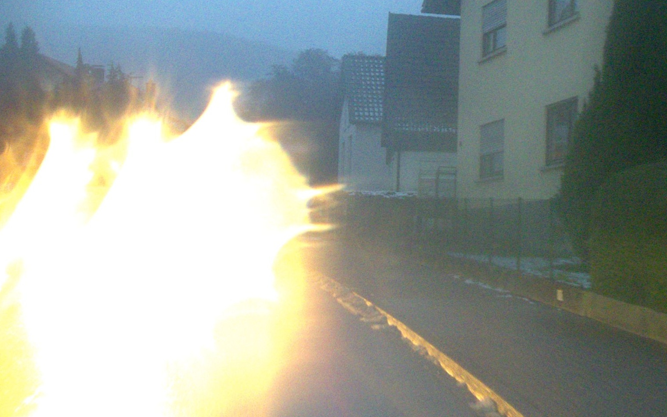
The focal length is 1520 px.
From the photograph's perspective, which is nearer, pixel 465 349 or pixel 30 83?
pixel 465 349

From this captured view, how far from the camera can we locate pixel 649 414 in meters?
10.1

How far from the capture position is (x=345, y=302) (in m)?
20.1

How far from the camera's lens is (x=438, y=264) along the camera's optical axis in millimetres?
28896

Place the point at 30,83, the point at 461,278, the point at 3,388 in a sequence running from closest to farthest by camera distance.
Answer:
the point at 3,388
the point at 461,278
the point at 30,83

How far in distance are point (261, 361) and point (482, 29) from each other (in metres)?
24.6

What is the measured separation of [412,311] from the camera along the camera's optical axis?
57.2 ft

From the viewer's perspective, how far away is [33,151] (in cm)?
6480

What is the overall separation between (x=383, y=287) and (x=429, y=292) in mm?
651

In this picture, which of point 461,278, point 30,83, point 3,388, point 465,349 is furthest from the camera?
point 30,83

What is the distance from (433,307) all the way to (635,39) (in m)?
6.75

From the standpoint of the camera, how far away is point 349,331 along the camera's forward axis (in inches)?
651

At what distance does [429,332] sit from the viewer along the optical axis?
15.5m

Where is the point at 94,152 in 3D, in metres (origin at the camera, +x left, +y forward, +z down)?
(11.39, 72.51, -2.64)

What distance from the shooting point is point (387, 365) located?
43.6ft

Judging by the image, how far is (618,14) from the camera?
28.3 m

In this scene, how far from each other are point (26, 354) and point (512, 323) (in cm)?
565

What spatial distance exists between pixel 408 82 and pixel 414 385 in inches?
1939

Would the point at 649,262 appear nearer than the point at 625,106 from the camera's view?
Yes

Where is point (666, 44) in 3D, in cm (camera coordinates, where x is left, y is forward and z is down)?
(-486, 2221, -237)

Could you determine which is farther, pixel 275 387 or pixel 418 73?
pixel 418 73

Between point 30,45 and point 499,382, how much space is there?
69796mm

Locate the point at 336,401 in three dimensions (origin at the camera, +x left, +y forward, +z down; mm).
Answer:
(-20, 11172, 1402)
